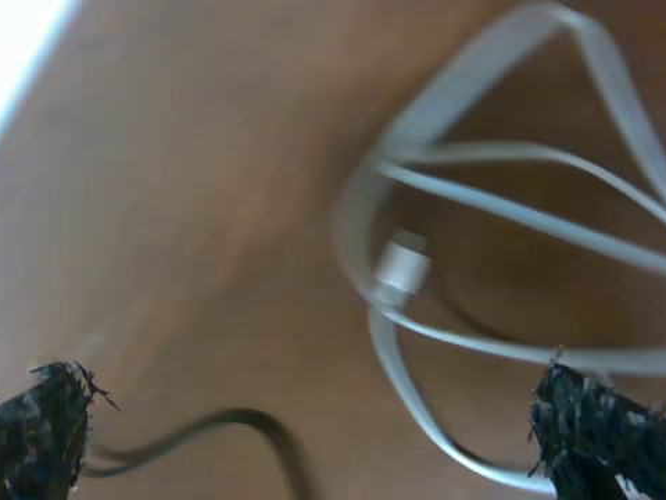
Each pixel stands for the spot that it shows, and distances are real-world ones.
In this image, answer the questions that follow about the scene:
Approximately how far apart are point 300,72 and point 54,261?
248mm

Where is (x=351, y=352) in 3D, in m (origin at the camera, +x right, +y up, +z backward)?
(0.008, -0.045, -0.199)

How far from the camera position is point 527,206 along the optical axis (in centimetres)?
17.3

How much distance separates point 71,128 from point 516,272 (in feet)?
1.186

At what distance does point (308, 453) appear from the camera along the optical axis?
0.201 m

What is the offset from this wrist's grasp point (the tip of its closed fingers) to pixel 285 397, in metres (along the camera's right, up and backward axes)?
(-0.016, -0.036, -0.118)

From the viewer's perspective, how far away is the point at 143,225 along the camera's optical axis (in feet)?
0.945

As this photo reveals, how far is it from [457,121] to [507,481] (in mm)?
138

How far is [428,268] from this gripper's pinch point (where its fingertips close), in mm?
107

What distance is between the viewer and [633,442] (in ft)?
0.236

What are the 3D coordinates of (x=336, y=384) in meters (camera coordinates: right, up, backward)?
(0.001, -0.059, -0.200)

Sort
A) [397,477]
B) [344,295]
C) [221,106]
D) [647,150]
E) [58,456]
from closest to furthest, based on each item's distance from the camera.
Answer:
[58,456] → [647,150] → [397,477] → [344,295] → [221,106]

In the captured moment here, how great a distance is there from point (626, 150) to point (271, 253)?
154 millimetres

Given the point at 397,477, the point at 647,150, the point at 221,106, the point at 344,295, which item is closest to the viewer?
the point at 647,150

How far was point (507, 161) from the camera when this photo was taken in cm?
17.9

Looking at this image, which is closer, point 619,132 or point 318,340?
point 619,132

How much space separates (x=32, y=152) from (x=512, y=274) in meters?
0.417

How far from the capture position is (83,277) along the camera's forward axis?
1.033ft

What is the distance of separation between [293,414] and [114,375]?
141mm

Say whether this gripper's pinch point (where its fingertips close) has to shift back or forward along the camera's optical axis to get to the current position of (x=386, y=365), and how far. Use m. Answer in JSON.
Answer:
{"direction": "forward", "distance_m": 0.095}

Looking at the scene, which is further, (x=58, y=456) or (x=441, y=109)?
(x=441, y=109)

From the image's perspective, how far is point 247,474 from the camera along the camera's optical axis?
0.707 ft

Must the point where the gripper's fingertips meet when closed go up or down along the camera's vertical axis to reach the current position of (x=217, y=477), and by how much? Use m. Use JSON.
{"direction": "down", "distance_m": 0.081}

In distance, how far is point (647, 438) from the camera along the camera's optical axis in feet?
0.230

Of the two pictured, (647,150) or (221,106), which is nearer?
(647,150)

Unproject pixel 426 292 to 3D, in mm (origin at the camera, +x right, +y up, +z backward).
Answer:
(38, -17, -187)

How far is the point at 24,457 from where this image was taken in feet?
0.239
